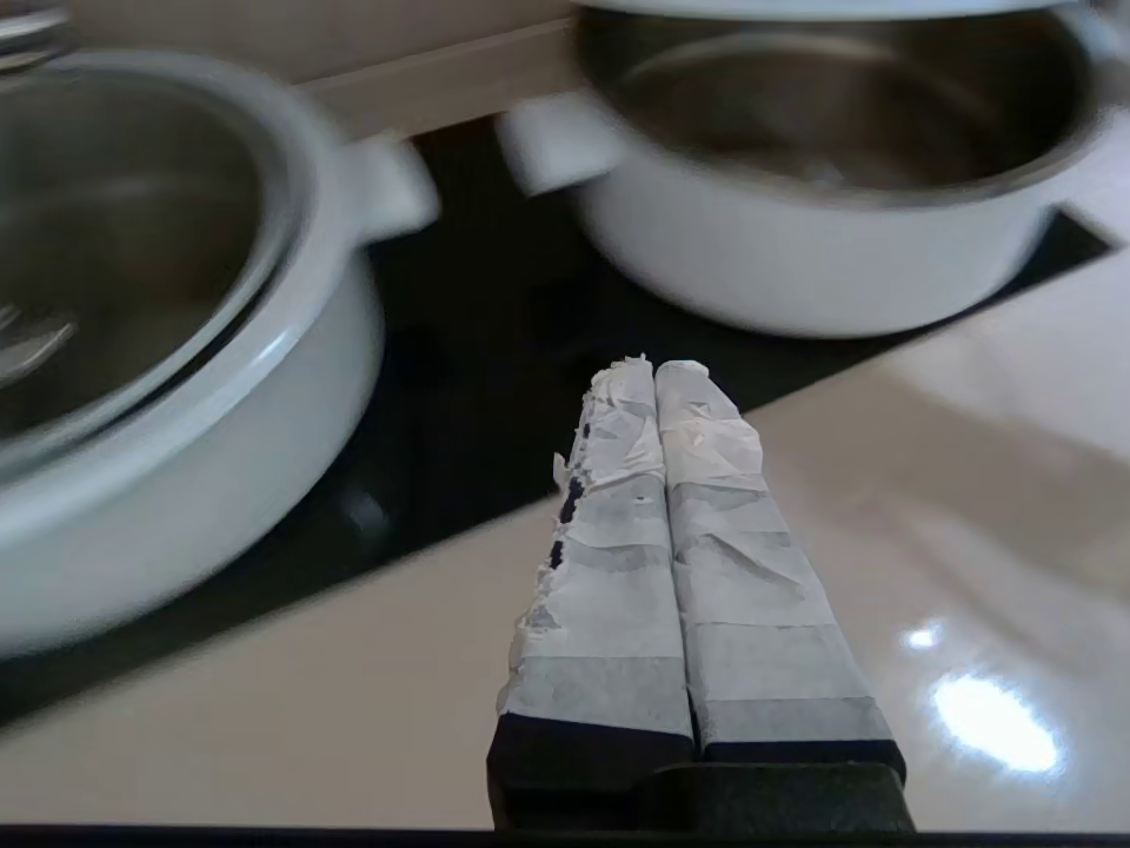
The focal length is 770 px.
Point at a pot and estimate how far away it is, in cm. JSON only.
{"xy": [821, 163], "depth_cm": 57.0}
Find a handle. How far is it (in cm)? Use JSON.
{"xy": [559, 137], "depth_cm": 44.1}
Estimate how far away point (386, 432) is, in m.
0.44
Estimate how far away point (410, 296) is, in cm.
50.3
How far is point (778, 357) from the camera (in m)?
0.47
